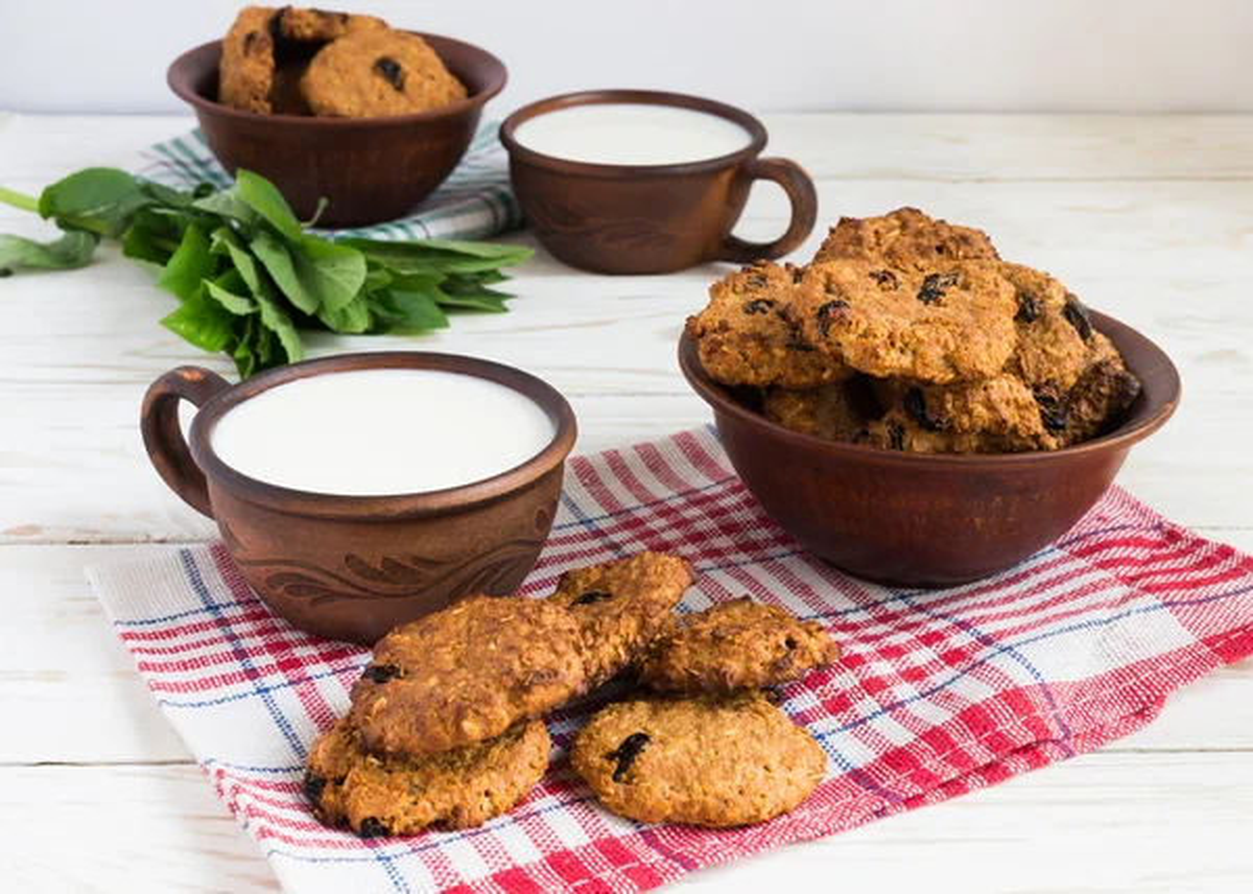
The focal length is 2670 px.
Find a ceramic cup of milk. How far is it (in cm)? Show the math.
Position in the image: (366, 481)
Endpoints: (153, 464), (558, 489)
Size in the image = √((558 - 153)² + (489 - 464)²) = 406 px
Real size ≈ 13.1 cm
Depth = focal length · real size / size in the image = 2670 · 13.1 / 406 = 86.2 cm
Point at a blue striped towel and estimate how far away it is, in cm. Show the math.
Position in the image: (435, 218)
Endpoints: (138, 172), (514, 201)
Size in the image = √((514 - 138)² + (201 - 172)²) = 377 px
Real size ≈ 18.4 cm
Depth = focal length · real size / size in the image = 2670 · 18.4 / 377 = 130.3 cm
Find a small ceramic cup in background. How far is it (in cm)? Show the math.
Position in the image: (652, 195)
Endpoints: (514, 186), (815, 207)
Size in the image = √((815 - 514)² + (207 - 186)²) = 302 px
Real size ≈ 13.7 cm
Depth = focal length · real size / size in the image = 2670 · 13.7 / 302 = 121.1 cm
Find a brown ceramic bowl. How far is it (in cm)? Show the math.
Position in the image: (930, 489)
Endpoints: (754, 493), (1168, 418)
Size in the image = √((1168 - 754)² + (493 - 418)²) = 421 px
Real size ≈ 13.7 cm
Depth = focal length · real size / size in the image = 2670 · 13.7 / 421 = 86.9 cm
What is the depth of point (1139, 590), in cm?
90.5
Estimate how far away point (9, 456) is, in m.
1.02
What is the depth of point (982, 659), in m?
0.86
